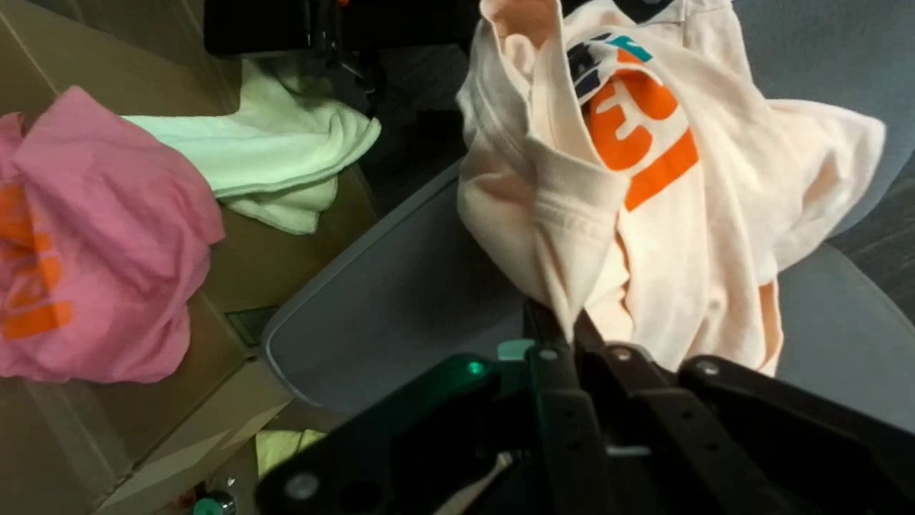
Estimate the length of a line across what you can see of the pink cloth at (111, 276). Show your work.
Real size: about 21.7 cm
Endpoints: (111, 113), (111, 381)
Size in the image = 381 - 113 = 268 px
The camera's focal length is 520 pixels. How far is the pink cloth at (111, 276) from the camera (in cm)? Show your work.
Depth = focal length * real size / size in the image = 520 * 21.7 / 268 = 42.1 cm
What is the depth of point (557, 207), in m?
0.16
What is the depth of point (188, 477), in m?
0.63
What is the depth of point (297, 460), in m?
0.09
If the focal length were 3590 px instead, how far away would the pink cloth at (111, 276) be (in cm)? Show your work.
Depth = focal length * real size / size in the image = 3590 * 21.7 / 268 = 290.7 cm
